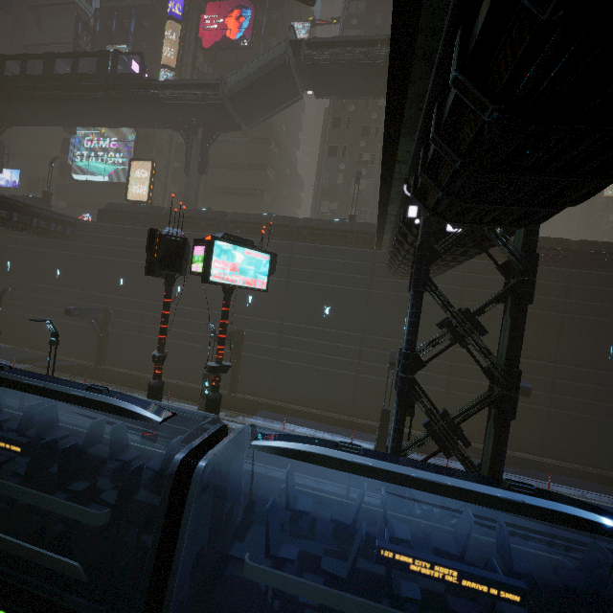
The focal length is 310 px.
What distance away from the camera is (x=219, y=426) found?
6723 mm

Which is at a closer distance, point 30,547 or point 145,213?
point 30,547

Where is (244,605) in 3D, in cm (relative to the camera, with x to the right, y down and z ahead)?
(-126, 612, 627)

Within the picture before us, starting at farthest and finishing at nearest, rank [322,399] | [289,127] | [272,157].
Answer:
1. [289,127]
2. [272,157]
3. [322,399]

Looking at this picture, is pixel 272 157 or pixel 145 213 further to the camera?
pixel 272 157

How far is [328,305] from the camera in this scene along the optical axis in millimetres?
22375

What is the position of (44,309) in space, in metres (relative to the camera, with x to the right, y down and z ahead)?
(-23.41, 0.30, 27.39)

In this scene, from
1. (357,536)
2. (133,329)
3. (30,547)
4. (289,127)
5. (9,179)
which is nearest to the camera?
(357,536)

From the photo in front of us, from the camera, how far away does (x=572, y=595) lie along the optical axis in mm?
5371

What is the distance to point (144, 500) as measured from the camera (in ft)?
21.2

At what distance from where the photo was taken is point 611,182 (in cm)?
507

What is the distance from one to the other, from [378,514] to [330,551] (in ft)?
5.65

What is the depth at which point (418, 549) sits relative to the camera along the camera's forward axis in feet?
19.5

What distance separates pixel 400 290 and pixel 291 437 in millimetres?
17100

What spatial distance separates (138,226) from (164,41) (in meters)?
28.4

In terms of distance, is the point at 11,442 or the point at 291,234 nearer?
the point at 11,442

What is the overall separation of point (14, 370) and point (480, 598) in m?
10.3

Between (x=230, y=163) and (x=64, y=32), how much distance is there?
38572 mm

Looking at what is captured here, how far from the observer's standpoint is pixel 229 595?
6441 mm

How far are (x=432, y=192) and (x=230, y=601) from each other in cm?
961

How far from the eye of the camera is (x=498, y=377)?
321 inches

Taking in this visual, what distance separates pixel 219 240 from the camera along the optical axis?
9859 mm

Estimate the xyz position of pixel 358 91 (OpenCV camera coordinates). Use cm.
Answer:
(449, -1848, 2634)
